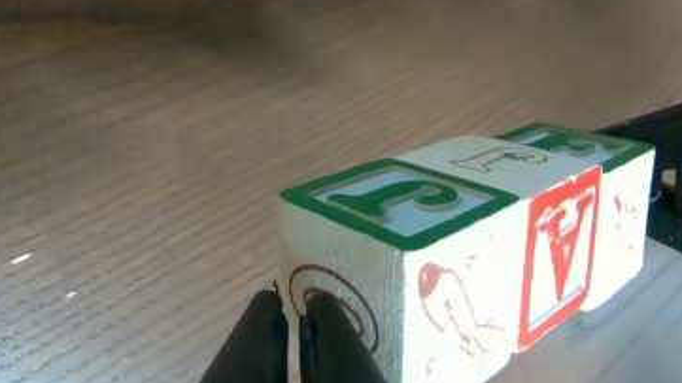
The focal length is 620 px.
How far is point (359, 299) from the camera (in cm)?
9.0
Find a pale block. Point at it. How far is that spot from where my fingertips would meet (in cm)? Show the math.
Where the fingertips would meet: pixel (291, 323), depth: about 9.5 cm
Pale block: pixel (441, 236), depth: about 8.9 cm
Ahead = object depth - fingertip depth = 8.9 - 9.5 = -0.6 cm
Right of the fingertips: about 2.2 cm
Down from the fingertips: about -1.5 cm
Distance = sqrt(ahead^2 + right^2 + down^2) = sqrt((-0.6)^2 + 2.2^2 + (-1.5)^2) = 2.7 cm
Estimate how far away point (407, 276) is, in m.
0.084
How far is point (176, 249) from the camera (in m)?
0.197
